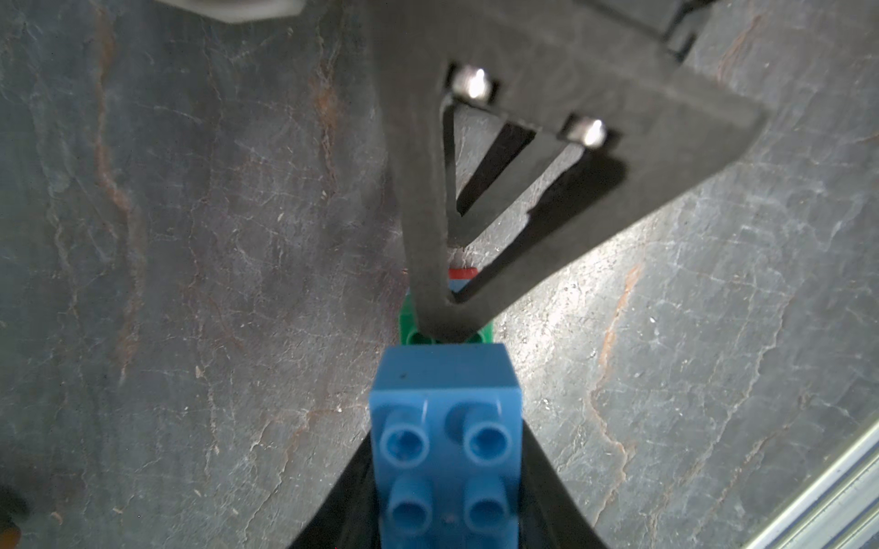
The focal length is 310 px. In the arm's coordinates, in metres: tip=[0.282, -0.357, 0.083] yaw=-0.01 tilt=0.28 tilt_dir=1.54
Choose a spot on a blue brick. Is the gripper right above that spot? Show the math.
Blue brick: pixel (447, 393)
Spot straight below the gripper: (443, 441)
Error right in the image ≈ 0.001 m
Error up in the image ≈ 0.028 m
Image right, in the arm's axes = (cos(yaw), sin(yaw)) = (cos(-0.01), sin(-0.01)) = (1.000, -0.010)
Image up, in the arm's axes = (-sin(yaw), cos(yaw)) = (0.010, 1.000)
Move = error right * image right + error up * image up = 0.001 * (1.000, -0.010) + 0.028 * (0.010, 1.000) = (0.001, 0.028) m
New position = tip + move = (0.282, -0.357) + (0.001, 0.028) = (0.283, -0.329) m
Length of the move = sqrt(0.001^2 + 0.028^2) = 0.028 m
Lined up (within 0.02 m)? 0.028 >= 0.02, so no
